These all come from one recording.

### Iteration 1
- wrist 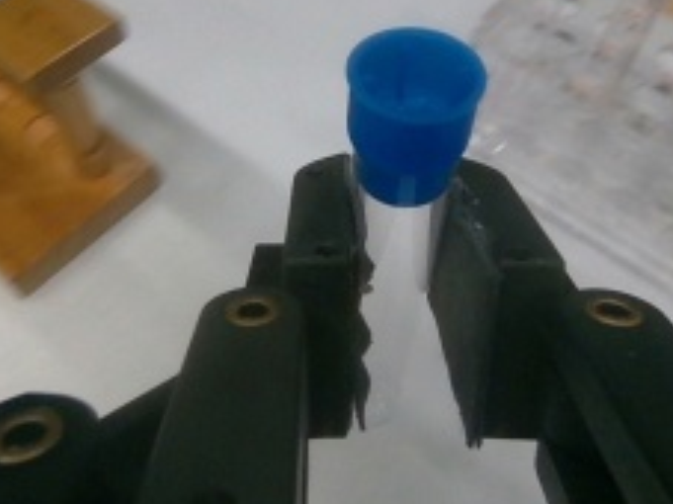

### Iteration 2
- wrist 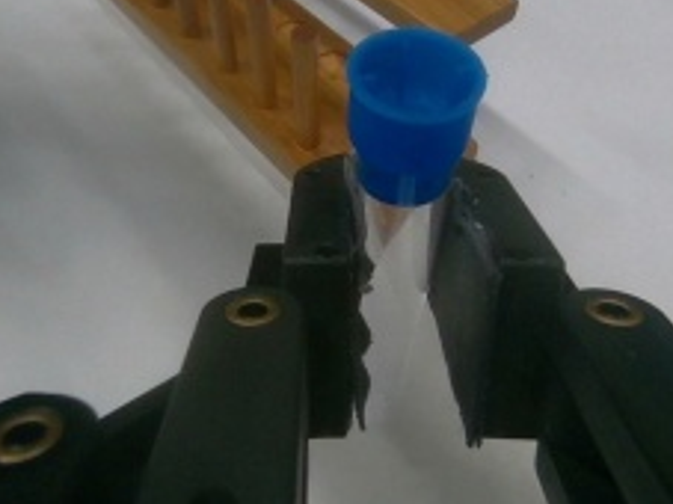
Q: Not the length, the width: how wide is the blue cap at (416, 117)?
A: I'd estimate 0.013 meters.
